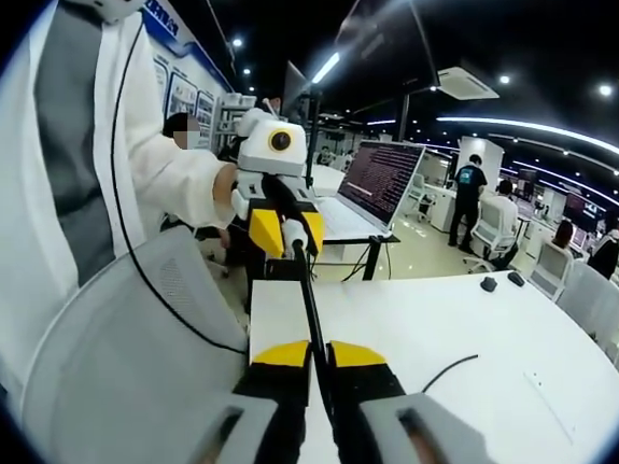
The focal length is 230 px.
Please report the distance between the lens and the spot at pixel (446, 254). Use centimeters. 269.8 cm
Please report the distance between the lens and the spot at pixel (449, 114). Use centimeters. 385.1 cm
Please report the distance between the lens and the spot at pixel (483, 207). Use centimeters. 215.8 cm
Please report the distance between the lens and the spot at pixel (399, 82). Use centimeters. 40.7 cm
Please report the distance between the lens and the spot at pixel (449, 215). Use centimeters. 338.9 cm
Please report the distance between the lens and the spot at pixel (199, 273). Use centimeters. 30.6 cm
